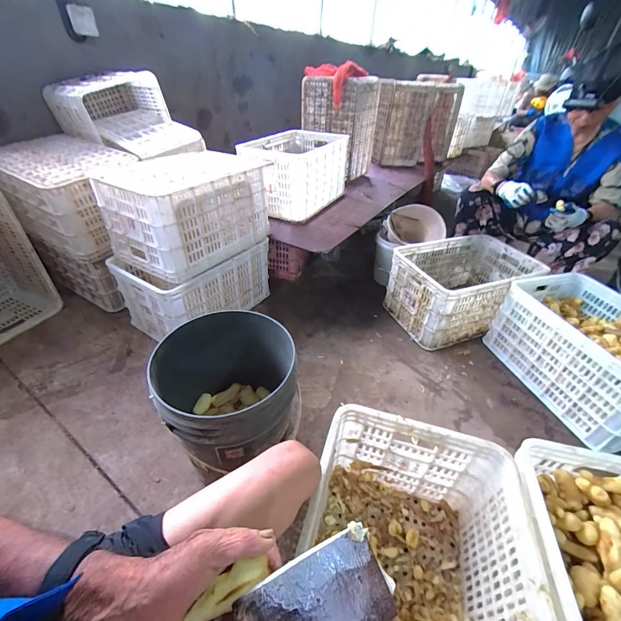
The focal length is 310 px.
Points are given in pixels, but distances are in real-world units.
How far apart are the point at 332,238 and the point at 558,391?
0.980m

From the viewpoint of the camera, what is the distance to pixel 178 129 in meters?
1.365

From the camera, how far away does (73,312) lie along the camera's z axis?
1.344 m

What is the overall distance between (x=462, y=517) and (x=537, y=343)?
67.2 cm

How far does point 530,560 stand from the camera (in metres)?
0.483

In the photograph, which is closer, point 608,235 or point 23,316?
point 608,235

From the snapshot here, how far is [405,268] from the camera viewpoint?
1.279 m

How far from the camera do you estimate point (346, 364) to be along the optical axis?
1.161m

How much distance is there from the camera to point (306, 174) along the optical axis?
54.03 inches

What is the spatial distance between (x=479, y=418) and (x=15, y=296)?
6.327 feet

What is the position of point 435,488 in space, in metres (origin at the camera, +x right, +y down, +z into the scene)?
(0.309, 0.440, 0.760)

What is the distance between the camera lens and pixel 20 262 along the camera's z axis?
1263 mm

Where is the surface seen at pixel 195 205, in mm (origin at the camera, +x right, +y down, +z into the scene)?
(-369, -336, 988)

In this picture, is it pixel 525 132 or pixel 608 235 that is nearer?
pixel 608 235

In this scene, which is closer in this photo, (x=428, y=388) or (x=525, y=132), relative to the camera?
(x=428, y=388)

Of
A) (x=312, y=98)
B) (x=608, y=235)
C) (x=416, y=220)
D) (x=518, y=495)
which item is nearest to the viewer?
(x=518, y=495)

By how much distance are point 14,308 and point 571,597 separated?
6.314 ft

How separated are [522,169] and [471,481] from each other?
1.404 metres

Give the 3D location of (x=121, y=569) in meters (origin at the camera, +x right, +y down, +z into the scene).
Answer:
(-0.162, 0.221, 0.264)

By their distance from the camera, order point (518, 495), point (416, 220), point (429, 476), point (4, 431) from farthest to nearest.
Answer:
point (416, 220) > point (4, 431) > point (429, 476) > point (518, 495)

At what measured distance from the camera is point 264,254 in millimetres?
1355

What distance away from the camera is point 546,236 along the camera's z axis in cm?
145.6

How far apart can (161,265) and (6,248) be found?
78.6 centimetres
